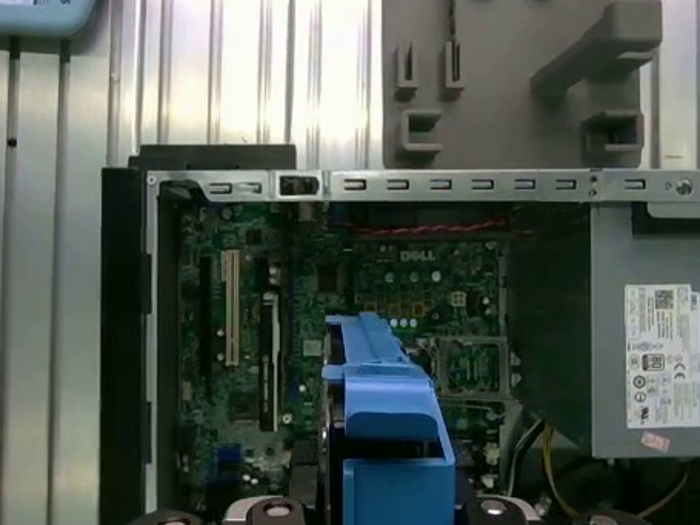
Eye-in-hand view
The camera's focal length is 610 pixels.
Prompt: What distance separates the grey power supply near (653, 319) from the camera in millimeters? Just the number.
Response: 336

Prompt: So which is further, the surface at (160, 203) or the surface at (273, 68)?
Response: surface at (273, 68)

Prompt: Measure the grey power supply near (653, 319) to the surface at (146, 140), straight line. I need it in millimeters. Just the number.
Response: 377

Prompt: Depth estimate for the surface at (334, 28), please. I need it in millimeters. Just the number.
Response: 483

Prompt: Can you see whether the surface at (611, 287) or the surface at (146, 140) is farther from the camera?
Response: surface at (146, 140)

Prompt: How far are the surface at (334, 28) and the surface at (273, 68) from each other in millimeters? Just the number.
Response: 59

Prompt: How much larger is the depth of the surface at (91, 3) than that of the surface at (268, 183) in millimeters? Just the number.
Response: 132

